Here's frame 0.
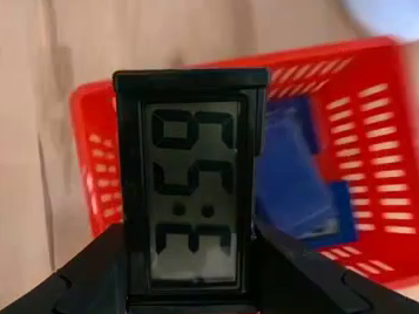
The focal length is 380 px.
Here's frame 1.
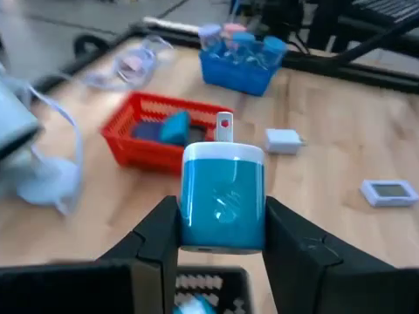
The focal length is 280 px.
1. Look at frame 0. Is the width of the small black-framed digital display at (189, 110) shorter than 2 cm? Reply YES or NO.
NO
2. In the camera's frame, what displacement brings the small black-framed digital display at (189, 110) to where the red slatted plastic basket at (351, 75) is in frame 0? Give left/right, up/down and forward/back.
right: 9.1 cm; up: 3.6 cm; forward: 10.3 cm
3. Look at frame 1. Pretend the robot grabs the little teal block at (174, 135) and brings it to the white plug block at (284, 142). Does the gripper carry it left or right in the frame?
right
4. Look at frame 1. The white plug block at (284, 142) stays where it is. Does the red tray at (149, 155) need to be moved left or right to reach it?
right
